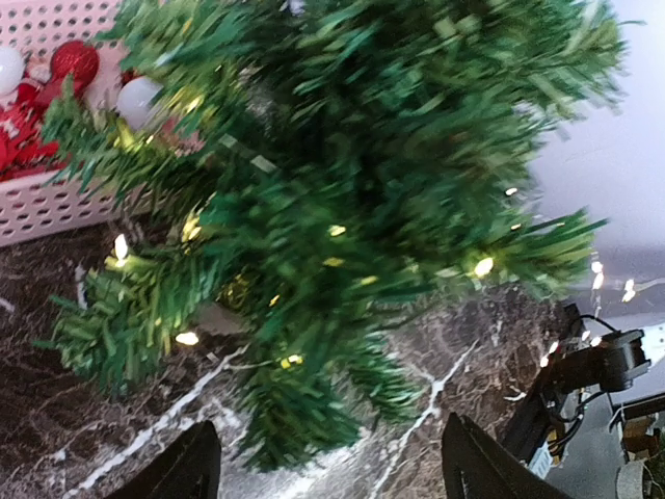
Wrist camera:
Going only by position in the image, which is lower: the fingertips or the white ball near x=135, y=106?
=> The fingertips.
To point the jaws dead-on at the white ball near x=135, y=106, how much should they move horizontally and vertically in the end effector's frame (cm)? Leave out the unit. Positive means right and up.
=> -15.9, 9.4
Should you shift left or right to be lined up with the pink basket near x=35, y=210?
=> left
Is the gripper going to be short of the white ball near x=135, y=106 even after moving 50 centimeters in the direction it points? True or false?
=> False.
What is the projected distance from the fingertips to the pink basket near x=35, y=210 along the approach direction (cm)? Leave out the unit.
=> 10.3
